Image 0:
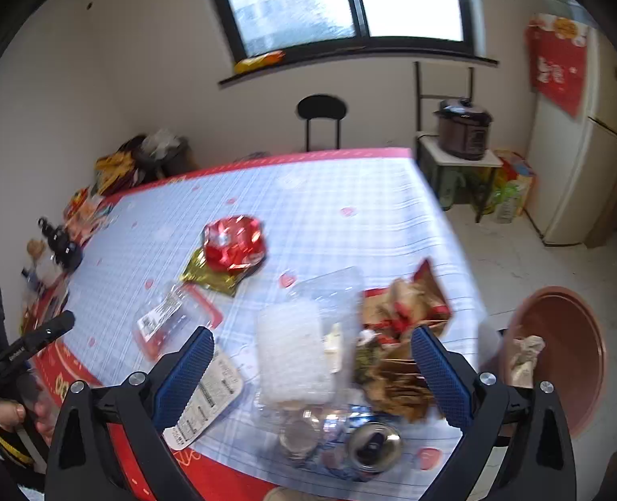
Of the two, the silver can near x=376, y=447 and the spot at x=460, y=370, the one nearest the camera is the spot at x=460, y=370.
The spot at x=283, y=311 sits 24.4 cm from the camera.
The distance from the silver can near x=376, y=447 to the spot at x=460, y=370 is 16.0 cm.
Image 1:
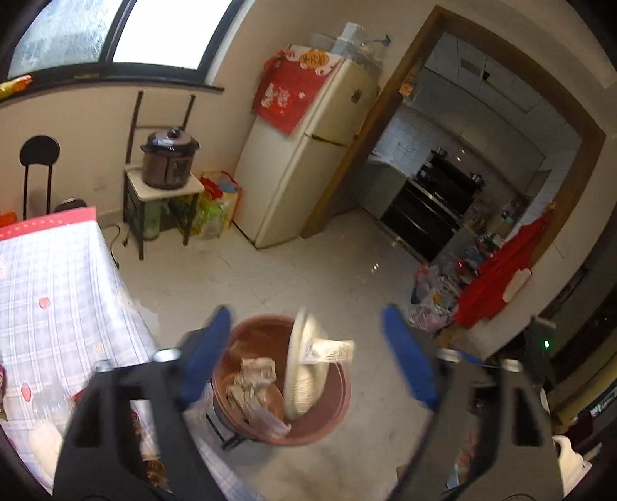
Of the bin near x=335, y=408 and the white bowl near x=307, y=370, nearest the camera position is the white bowl.
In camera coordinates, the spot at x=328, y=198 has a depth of 183.1 cm.
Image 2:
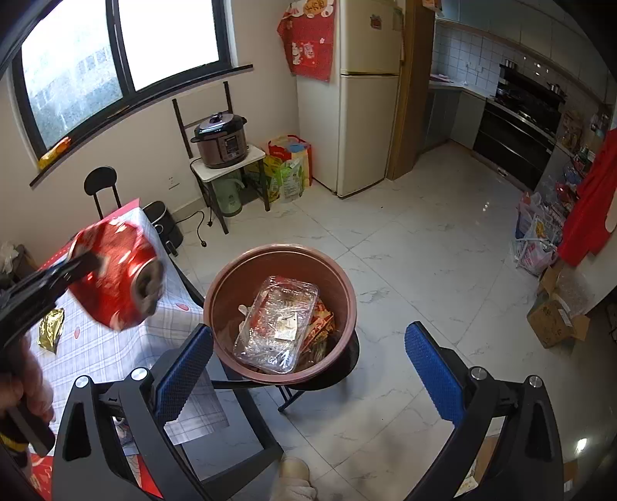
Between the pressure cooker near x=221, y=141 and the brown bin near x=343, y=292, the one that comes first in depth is the brown bin.
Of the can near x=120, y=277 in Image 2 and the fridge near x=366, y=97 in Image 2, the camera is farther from the fridge.
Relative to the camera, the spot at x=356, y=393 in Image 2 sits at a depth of 87.3 cm.
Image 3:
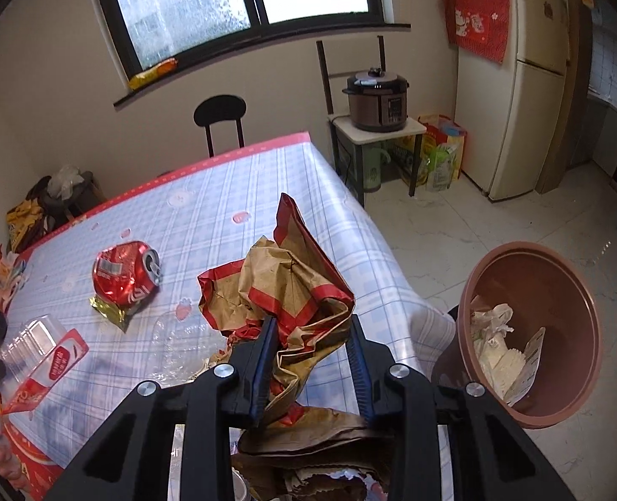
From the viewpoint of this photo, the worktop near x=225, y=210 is 40.0 cm away.
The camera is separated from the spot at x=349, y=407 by 18.2 cm.
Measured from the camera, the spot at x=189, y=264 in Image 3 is 33.9 cm away.
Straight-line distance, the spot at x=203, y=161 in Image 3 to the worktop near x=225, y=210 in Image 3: 22.2 cm.
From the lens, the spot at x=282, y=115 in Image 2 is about 152.5 cm away.
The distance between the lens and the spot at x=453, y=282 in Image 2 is 118.2 cm.
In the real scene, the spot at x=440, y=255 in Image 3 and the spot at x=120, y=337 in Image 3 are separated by 121.3 cm, point to point.
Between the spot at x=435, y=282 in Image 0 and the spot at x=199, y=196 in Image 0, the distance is 58.3 cm.
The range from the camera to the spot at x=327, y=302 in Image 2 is 47.1 cm.
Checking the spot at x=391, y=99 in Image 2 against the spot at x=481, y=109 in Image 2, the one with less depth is the spot at x=391, y=99 in Image 2.
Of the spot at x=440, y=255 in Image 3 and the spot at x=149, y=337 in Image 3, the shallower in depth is the spot at x=149, y=337 in Image 3.
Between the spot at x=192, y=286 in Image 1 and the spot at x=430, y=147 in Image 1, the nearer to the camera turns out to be the spot at x=192, y=286 in Image 1.
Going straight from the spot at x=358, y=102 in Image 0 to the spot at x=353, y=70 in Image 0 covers 19.2 cm.
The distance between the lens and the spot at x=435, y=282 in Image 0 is 20.0 cm.
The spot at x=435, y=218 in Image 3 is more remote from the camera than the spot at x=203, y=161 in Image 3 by 71.9 cm.
